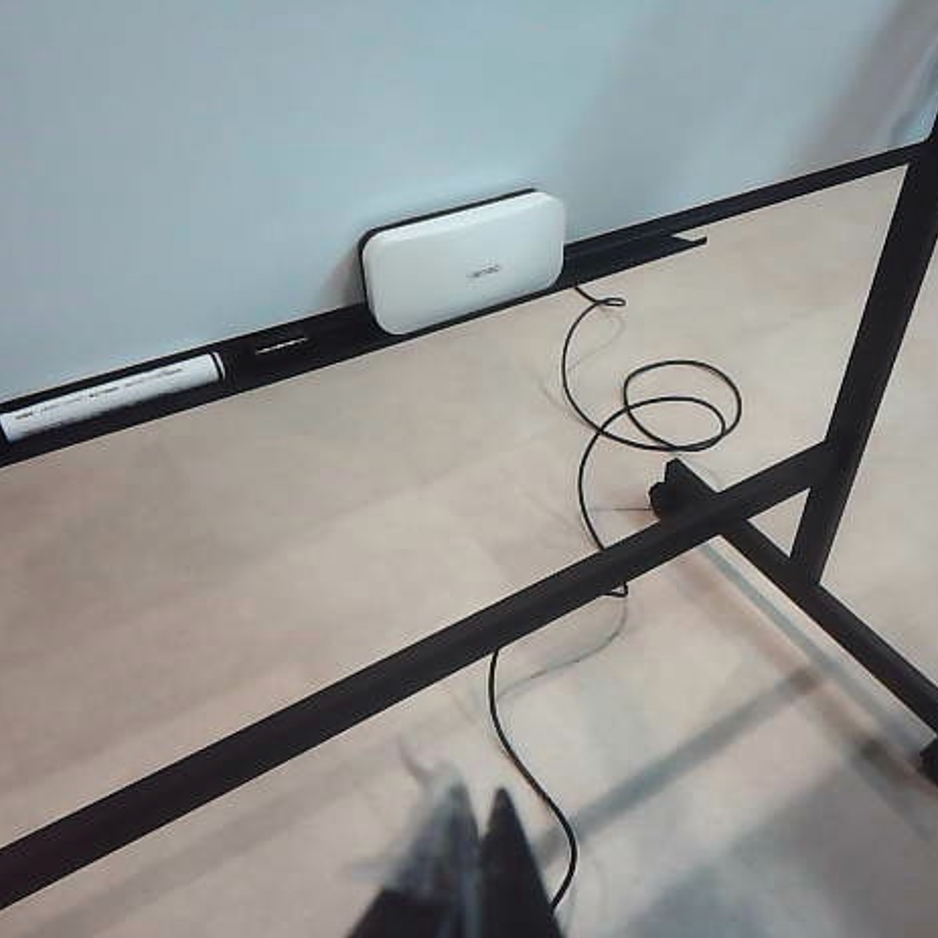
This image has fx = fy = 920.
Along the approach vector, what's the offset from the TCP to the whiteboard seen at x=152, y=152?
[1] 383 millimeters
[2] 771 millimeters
[1]
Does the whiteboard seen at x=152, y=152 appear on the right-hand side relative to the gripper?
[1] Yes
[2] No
[2]
